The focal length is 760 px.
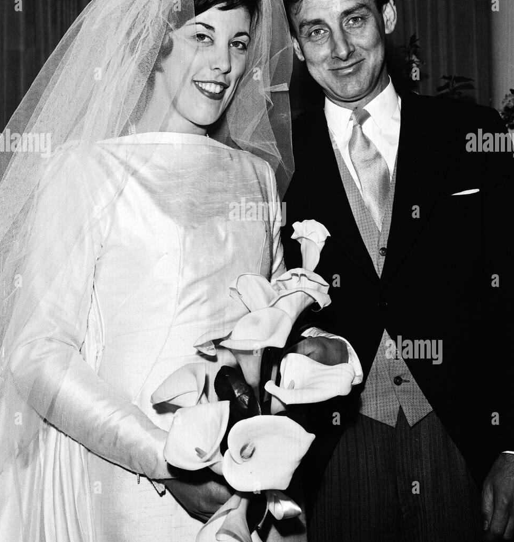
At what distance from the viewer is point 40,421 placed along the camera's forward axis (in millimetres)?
1457

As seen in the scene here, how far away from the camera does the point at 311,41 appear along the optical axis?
6.18 ft

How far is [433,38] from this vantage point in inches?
159

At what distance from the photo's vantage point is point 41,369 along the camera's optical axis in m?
1.33

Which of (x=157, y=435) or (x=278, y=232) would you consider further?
(x=278, y=232)

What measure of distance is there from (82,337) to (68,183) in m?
0.30

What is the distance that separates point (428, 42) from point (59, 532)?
337 centimetres

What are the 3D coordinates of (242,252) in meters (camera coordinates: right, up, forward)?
(-0.03, 0.04, 1.54)

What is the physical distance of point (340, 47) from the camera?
6.06ft

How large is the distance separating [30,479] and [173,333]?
15.2 inches

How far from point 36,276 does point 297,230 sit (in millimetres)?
495

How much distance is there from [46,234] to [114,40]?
0.43m

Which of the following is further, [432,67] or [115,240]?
[432,67]

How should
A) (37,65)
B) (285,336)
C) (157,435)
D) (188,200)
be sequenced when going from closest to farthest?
(285,336)
(157,435)
(188,200)
(37,65)

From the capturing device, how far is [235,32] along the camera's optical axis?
1556mm

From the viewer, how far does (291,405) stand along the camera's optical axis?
1.23 metres

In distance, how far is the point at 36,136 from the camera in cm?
153

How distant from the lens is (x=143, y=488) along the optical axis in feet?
4.73

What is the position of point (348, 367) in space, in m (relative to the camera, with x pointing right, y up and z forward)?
(0.13, -0.14, 1.10)

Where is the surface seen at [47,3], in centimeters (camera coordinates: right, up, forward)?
(-113, 144, 401)

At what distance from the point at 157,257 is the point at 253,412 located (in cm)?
49

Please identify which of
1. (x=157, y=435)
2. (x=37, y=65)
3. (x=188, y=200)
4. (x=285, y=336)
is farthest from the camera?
(x=37, y=65)

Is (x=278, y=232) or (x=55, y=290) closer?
(x=55, y=290)
